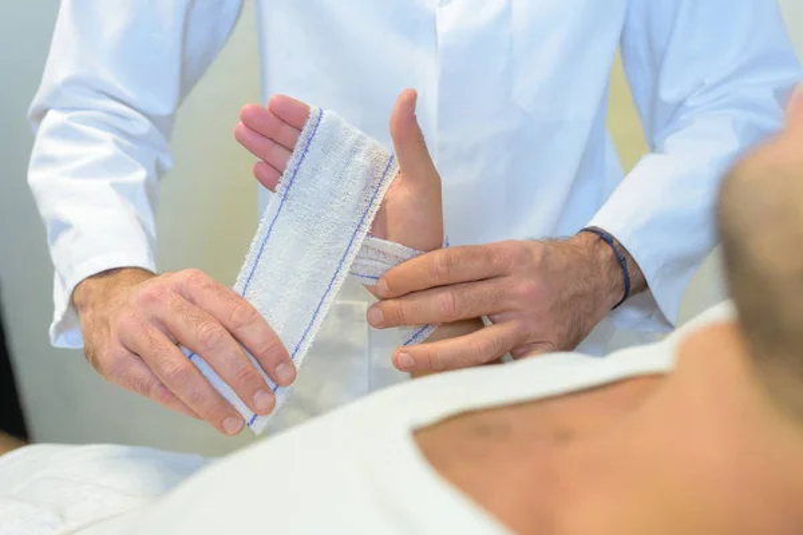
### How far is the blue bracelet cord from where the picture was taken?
~86 centimetres.

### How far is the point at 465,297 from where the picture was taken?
~79 centimetres.

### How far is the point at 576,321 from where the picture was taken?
~83 centimetres.

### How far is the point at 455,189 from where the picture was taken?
~91 centimetres.

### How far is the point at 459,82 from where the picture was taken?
~89 centimetres.

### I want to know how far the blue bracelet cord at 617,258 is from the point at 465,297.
~14 centimetres.

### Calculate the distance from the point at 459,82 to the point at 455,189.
~8 centimetres.

